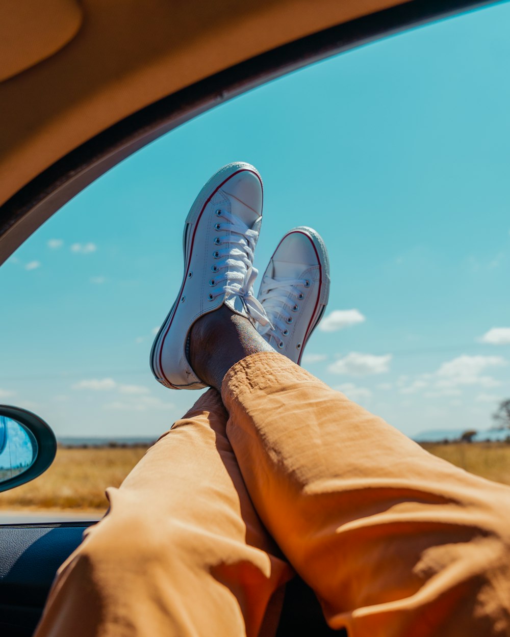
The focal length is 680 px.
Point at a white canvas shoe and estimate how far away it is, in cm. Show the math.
Location: (213, 267)
Edge pixels: (171, 387), (248, 163)
Span in pixels = √((248 − 171)² + (387 − 163)²) = 237 px
True span ≈ 27.3 cm
Depth = focal length × true span / span in pixels = 680 × 27.3 / 237 = 78.3 cm
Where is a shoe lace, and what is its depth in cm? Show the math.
Location: (236, 263)
Edge pixels: (225, 211), (259, 324)
Span in pixels = √((259 − 225)² + (324 − 211)²) = 118 px
True span ≈ 13.7 cm
Depth = focal length × true span / span in pixels = 680 × 13.7 / 118 = 78.9 cm
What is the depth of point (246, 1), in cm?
48.1
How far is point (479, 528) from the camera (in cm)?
38.1
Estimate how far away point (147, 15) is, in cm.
49.3
